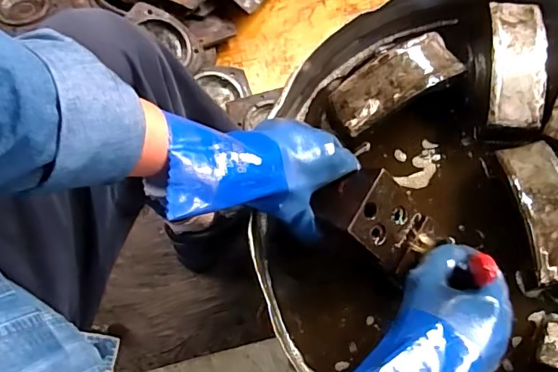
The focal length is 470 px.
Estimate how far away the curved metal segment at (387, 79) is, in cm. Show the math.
Endpoints: (329, 118), (446, 47)
Real span: about 16.2 cm
Span in pixels = sqrt((446 - 329)^2 + (118 - 47)^2) = 137 px
Depth = focal length * real span / span in pixels = 470 * 16.2 / 137 = 55.6 cm
